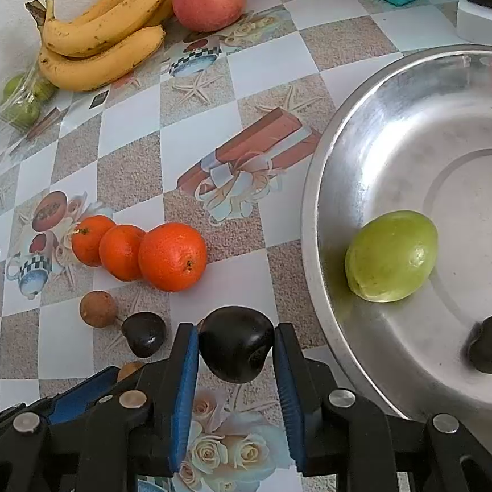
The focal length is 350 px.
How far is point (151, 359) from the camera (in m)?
0.204
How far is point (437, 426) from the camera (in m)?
0.063
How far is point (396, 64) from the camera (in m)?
0.171
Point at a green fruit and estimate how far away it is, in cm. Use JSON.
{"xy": [389, 260], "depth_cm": 13.9}
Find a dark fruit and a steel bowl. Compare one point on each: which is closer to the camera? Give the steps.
Dark fruit: pixel (234, 337), depth ≈ 11.5 cm
Steel bowl: pixel (459, 121), depth ≈ 17.5 cm
Depths: 11.5 < 17.5
Closer: dark fruit
